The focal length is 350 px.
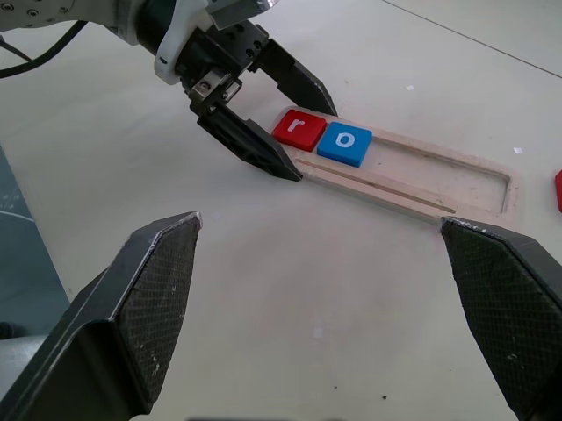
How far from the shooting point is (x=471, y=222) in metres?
0.092

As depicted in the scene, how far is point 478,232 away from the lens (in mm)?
84

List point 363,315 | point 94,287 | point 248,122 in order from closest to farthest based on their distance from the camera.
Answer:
1. point 94,287
2. point 363,315
3. point 248,122

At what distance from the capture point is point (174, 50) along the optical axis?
203mm

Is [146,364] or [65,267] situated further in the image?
[65,267]

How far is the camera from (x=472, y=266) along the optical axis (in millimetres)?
86

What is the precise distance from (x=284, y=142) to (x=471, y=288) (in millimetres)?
181

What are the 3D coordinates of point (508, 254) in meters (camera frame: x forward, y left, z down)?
(0.071, -0.048, 0.009)

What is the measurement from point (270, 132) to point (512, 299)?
21.5cm

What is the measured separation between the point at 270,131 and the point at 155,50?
0.310ft

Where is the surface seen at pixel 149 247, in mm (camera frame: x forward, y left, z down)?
(72, 26, 8)

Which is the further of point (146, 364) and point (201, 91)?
point (201, 91)

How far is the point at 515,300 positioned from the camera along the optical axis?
0.226 feet

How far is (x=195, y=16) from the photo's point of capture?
0.190 meters

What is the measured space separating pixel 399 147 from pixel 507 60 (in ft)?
0.487

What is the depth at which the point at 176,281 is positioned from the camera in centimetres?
8.1

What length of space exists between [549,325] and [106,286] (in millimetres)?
80

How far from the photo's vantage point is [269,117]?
27.5 centimetres

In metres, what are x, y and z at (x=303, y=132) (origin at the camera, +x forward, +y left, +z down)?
(0.248, -0.019, -0.055)

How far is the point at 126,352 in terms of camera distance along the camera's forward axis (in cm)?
6.0

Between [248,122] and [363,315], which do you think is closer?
[363,315]

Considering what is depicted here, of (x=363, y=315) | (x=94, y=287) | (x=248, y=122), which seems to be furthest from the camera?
(x=248, y=122)

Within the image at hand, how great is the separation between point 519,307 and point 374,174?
17.0 centimetres
